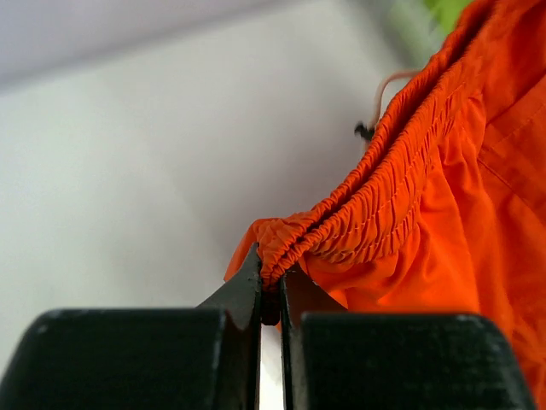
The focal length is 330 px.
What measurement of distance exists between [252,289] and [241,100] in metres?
0.549

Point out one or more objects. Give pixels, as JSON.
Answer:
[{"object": "waistband", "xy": [375, 189]}]

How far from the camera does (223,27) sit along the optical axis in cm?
63.3

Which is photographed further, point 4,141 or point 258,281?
point 4,141

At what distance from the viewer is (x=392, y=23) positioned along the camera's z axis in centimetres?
63.9

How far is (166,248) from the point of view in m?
0.477

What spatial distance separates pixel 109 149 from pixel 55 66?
0.525 ft

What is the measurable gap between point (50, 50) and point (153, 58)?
0.159 meters

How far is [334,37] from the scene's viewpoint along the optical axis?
689 mm

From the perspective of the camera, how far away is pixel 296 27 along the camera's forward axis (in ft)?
2.236

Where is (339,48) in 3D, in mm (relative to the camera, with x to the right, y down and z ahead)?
(129, -326, 679)

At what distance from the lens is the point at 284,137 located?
0.577 m

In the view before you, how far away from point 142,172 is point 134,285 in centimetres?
17.3

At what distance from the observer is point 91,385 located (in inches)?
1.18

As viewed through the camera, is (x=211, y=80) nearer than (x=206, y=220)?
No

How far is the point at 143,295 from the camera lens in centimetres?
44.8

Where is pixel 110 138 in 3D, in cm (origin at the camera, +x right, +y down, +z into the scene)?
(-26.4, -11.0, 52.8)

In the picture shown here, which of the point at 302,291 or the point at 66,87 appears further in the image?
the point at 66,87
